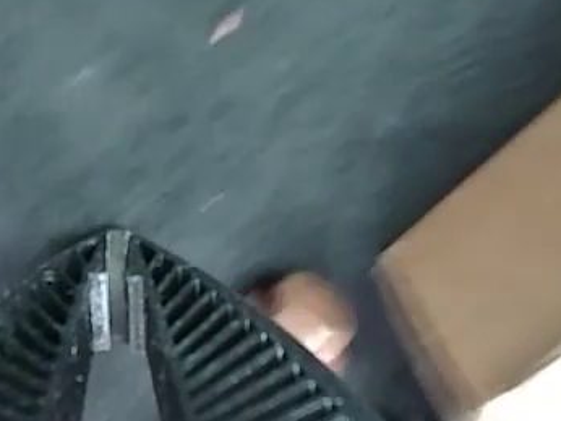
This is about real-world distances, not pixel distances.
A straight line from pixel (258, 41) to pixel (214, 243) would be 0.036 m long.
Pixel (279, 65) appears at a camera distance of 0.111 m.
Pixel (206, 361) and pixel (483, 180) sit about 0.059 m from each other.
The Euclidean distance from pixel (279, 65) to pixel (91, 250) measures 0.042 m.
Judging by eye, pixel (91, 250) is 0.117 m from the camera.
Seen from the camera, pixel (483, 180) lies at a depth of 0.128 m.
From the lens, pixel (206, 361) is about 0.096 m away.
The distance between the lens and pixel (258, 41) is 0.109 m.
